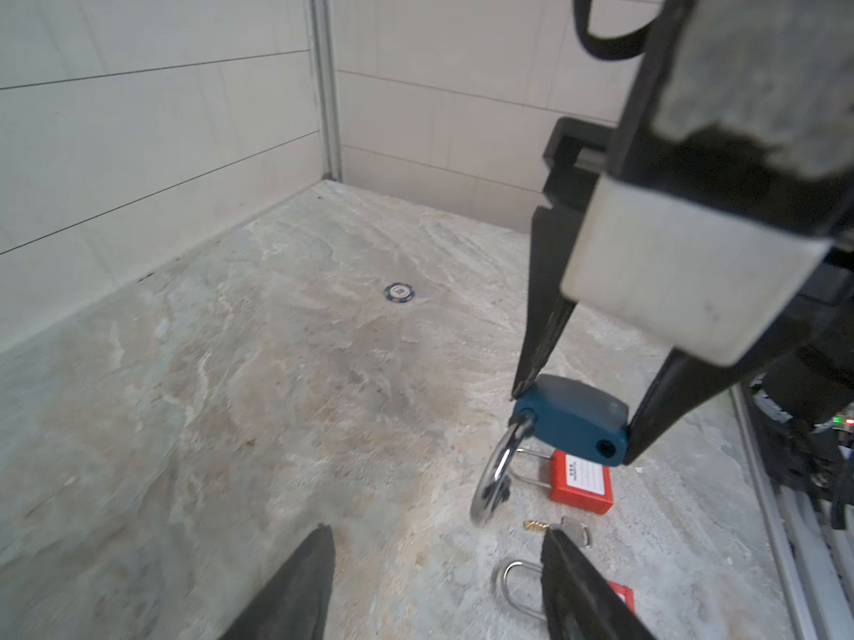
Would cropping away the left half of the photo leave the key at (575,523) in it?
yes
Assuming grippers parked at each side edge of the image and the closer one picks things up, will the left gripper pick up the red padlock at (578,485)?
no
